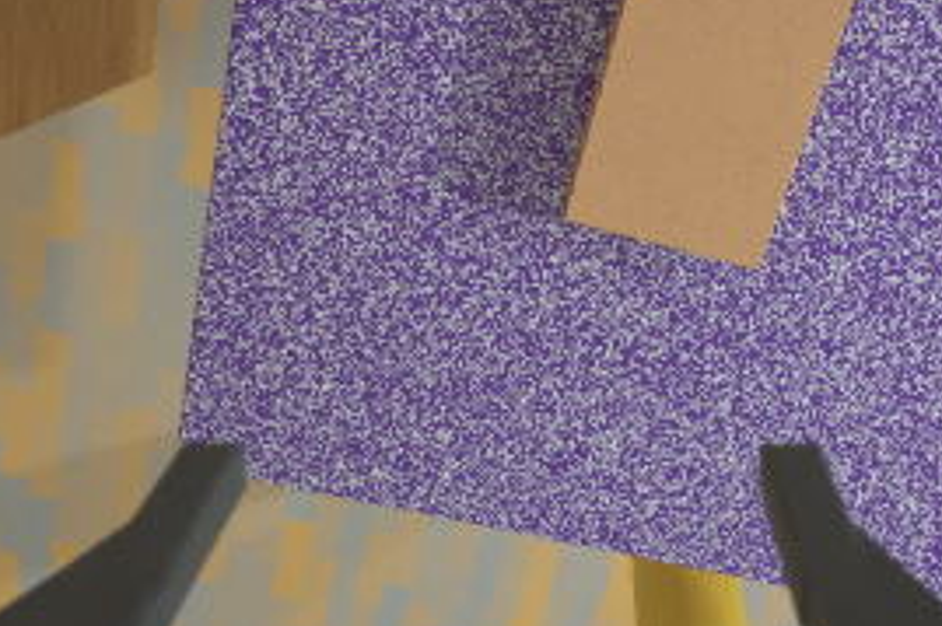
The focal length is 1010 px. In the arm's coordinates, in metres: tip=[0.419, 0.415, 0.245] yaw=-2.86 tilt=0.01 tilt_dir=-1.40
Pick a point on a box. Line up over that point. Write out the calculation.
Box: at (726, 22)
Going straight down, the gripper lands at: (556, 67)
Error right in the picture: about 0.069 m
Error up in the picture: about 0.024 m
Picture right, in the arm's axes = (cos(yaw), sin(yaw)) = (cos(-2.86), sin(-2.86)) = (-0.961, -0.278)
Picture up, in the arm's axes = (-sin(yaw), cos(yaw)) = (0.278, -0.961)
Move = error right * picture right + error up * picture up = 0.069 * (-0.961, -0.278) + 0.024 * (0.278, -0.961) = (-0.060, -0.042) m
Goal = tip + move = (0.419, 0.415) + (-0.060, -0.042) = (0.359, 0.373) m
Distance to move = sqrt((-0.060)^2 + (-0.042)^2) = 0.073 m
Lined up to begin with (within 0.02 m)? 0.073 >= 0.02, so no
